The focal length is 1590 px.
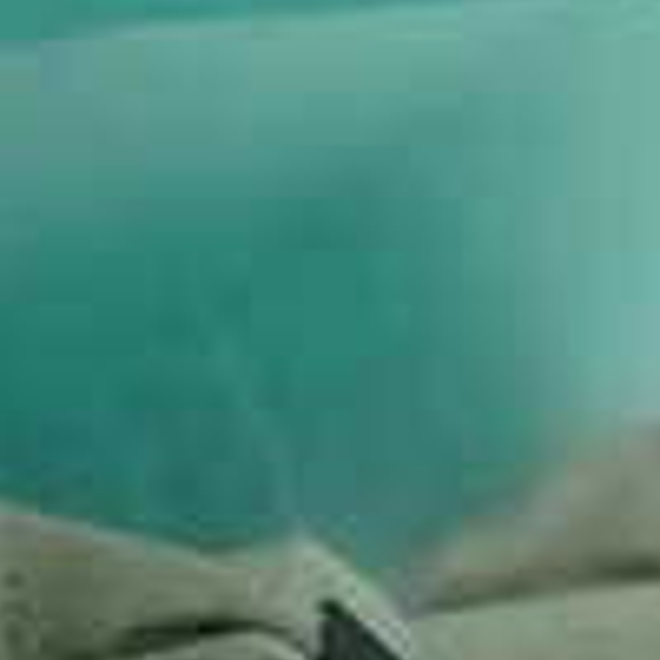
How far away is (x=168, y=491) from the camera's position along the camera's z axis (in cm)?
54.5

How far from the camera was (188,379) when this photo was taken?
0.57 metres

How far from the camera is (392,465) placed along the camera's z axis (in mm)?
604

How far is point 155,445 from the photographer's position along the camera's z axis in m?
0.55

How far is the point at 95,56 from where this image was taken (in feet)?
2.06
